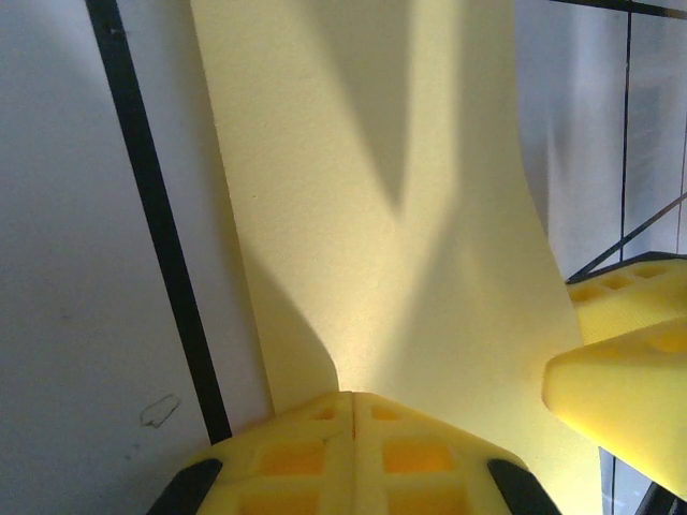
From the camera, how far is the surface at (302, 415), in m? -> 0.079 metres, roughly.
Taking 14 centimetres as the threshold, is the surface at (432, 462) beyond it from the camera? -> no
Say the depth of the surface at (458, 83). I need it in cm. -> The depth is 10.6 centimetres.
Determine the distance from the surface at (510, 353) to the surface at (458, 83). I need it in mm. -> Close to 86 millimetres.
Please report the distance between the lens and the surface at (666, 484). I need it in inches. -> Estimated at 3.7 inches.
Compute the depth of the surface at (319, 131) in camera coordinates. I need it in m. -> The depth is 0.081 metres.
